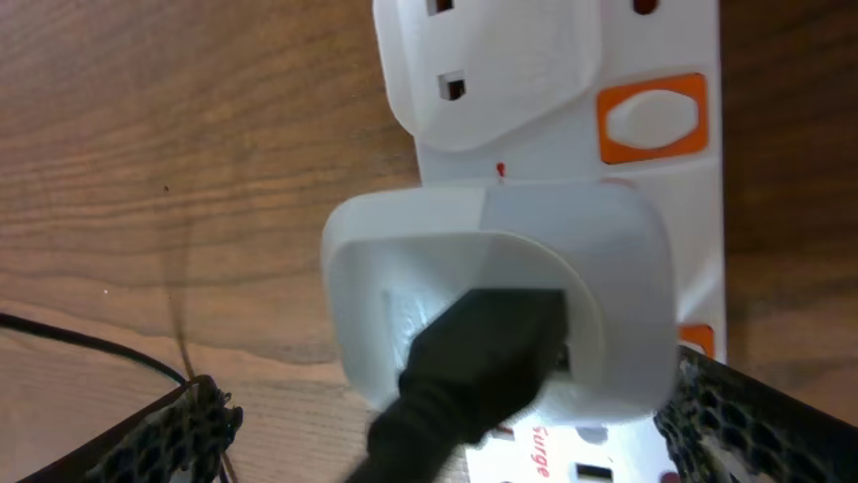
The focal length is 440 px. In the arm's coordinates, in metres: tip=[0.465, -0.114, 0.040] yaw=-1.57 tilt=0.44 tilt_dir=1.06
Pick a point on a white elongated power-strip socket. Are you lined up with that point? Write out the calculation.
White elongated power-strip socket: at (546, 89)
Going straight down, the gripper lands at: (485, 317)
Gap right in the image: about 0.019 m
Gap up in the image: about 0.065 m
Image right, in the arm's axes = (cos(yaw), sin(yaw)) = (cos(-1.57), sin(-1.57)) = (0.001, -1.000)
Image up, in the arm's axes = (-sin(yaw), cos(yaw)) = (1.000, 0.001)
Move = gap right * image right + gap up * image up = 0.019 * (0.001, -1.000) + 0.065 * (1.000, 0.001) = (0.065, -0.019) m
Target = tip + move = (0.465, -0.114) + (0.065, -0.019) = (0.530, -0.133) m
Distance to move = sqrt(0.065^2 + (-0.019)^2) = 0.068 m
Lined up (within 0.02 m)? 0.068 >= 0.02, so no
